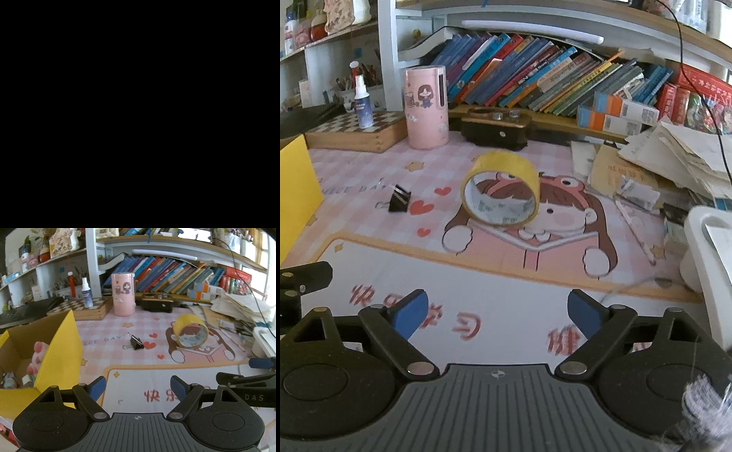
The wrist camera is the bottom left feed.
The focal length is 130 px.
Tell me whether the point at (x=120, y=321) is closer to the camera than the yellow tape roll near (x=191, y=333). Return a boolean.
false
Am I right that the spray bottle near (x=85, y=292) is closer to the camera than the black case near (x=158, y=302), or not? Return a boolean.
true
Give me the depth of the pink cylinder holder near (x=123, y=294). I need it in millimetres. A rough figure will do. Digits only.
416
If I drew a straight line from the yellow tape roll near (x=191, y=333) to the black case near (x=158, y=302), how long would it be? I need it in millimetres. A rough figure will do. Digits only.
183
I want the one farther from the camera, the black binder clip near (x=136, y=343) or the yellow cardboard box near (x=58, y=348).
black binder clip
